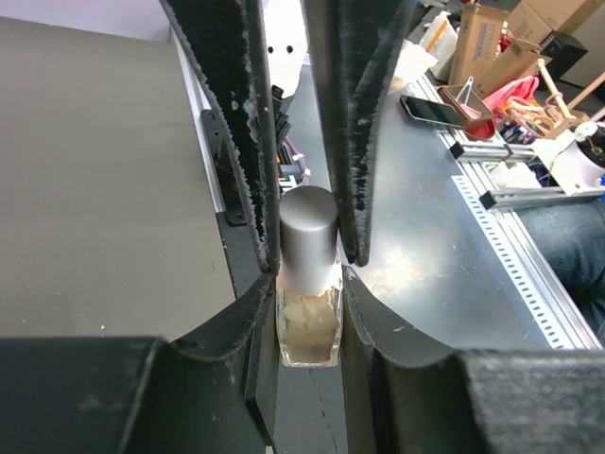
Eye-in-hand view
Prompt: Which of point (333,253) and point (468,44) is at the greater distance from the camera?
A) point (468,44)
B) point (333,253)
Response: A) point (468,44)

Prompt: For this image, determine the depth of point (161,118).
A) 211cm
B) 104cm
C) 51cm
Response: C) 51cm

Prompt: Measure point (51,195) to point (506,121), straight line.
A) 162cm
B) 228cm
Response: B) 228cm

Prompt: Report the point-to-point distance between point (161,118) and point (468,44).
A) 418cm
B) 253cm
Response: B) 253cm

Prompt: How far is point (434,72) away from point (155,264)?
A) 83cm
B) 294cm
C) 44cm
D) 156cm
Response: B) 294cm

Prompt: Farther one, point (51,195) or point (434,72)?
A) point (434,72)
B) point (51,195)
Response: A) point (434,72)

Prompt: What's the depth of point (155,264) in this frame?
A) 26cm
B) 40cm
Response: B) 40cm

